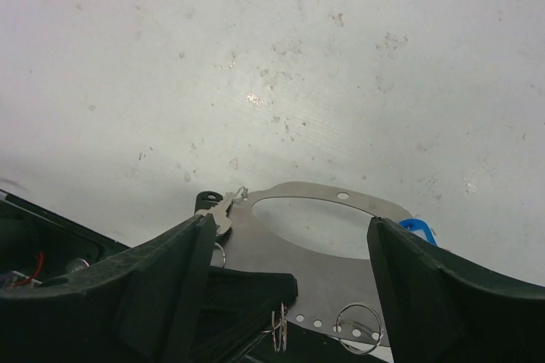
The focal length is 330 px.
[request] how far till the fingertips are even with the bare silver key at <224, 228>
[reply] Approximately 3.5cm
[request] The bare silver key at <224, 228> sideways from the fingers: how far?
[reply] Left 4.5cm
